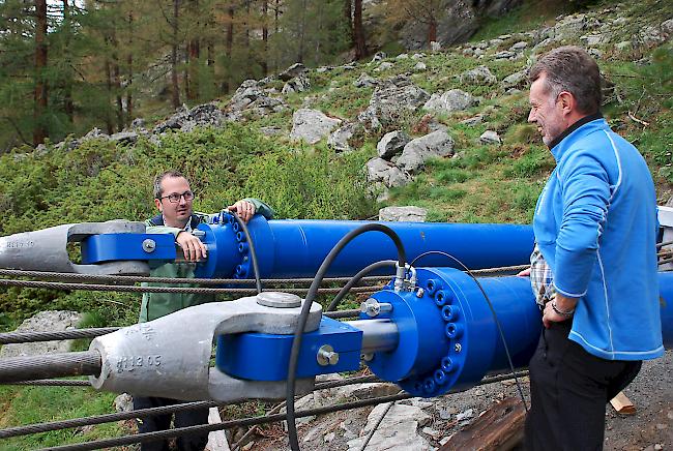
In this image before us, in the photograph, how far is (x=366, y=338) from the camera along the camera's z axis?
1.61 m

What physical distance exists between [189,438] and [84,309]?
12.9ft

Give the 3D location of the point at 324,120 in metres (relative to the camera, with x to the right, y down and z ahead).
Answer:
(-0.28, -2.44, 14.23)

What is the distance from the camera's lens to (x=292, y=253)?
97.1 inches

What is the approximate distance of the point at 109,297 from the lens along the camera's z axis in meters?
6.60

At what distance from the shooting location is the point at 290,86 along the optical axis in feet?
65.3

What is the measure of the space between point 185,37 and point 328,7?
6.40m

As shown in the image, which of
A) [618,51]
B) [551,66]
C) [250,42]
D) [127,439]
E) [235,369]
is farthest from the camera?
[250,42]

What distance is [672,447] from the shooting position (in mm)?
3080

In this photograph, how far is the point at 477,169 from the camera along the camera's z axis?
374 inches

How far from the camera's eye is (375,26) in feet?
100

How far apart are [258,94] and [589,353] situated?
18450 millimetres

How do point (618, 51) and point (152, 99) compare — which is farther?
point (152, 99)

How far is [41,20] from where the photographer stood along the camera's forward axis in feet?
57.2

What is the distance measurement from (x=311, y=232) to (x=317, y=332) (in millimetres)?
1122

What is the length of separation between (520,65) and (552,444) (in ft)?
48.9

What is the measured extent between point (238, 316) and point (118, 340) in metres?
0.24

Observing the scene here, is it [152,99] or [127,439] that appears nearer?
[127,439]

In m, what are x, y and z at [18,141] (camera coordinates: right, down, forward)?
(-9.65, -2.56, 18.58)

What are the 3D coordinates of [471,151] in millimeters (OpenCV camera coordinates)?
(2213, -1213, 10039)

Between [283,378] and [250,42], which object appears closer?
[283,378]

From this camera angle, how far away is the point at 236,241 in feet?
8.05

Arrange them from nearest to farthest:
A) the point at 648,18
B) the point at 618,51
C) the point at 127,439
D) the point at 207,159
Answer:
the point at 127,439, the point at 648,18, the point at 207,159, the point at 618,51
